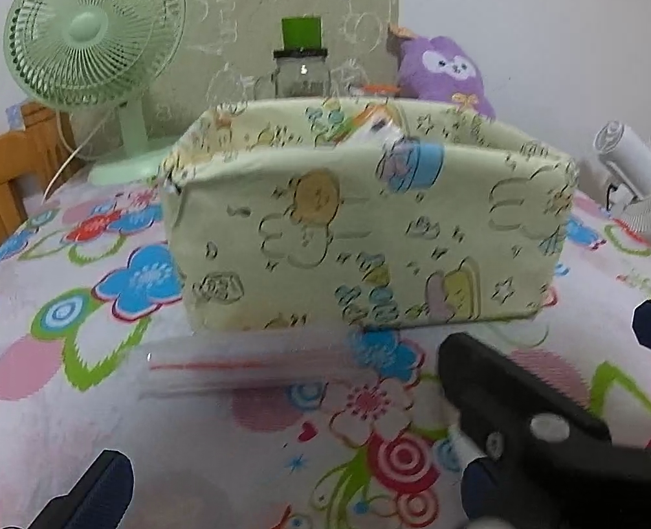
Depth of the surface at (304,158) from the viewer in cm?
In camera coordinates, the surface at (304,158) has a depth of 14.8 cm.
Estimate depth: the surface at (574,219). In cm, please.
The distance between the lens and the surface at (574,219) is 36.0 cm.
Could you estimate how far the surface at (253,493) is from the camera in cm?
The distance from the camera to the surface at (253,493) comes out to 12.9 cm.
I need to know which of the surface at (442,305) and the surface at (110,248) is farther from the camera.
Ranking the surface at (442,305) and the surface at (110,248) by depth, the farther comes out as the surface at (110,248).
